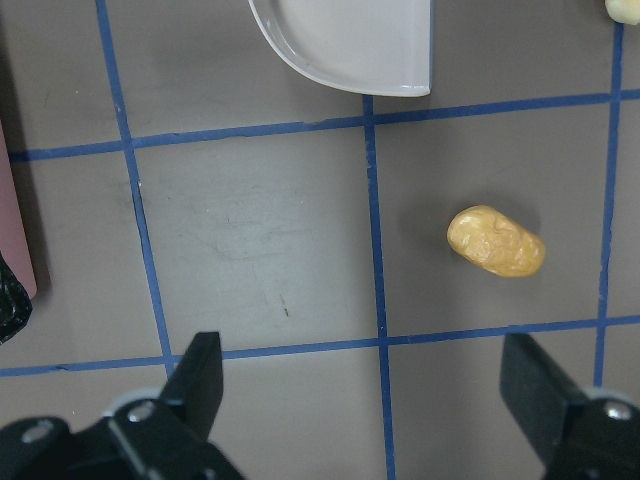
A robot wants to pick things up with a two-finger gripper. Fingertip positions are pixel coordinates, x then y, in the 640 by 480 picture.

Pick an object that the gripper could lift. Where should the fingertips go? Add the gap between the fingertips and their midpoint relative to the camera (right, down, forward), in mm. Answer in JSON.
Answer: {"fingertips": [[340, 102], [350, 68]], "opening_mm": 33, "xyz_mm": [20, -147, 446]}

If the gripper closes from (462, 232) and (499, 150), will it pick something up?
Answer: No

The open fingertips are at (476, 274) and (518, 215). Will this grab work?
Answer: Yes

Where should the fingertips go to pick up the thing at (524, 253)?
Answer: [[468, 272], [512, 208]]

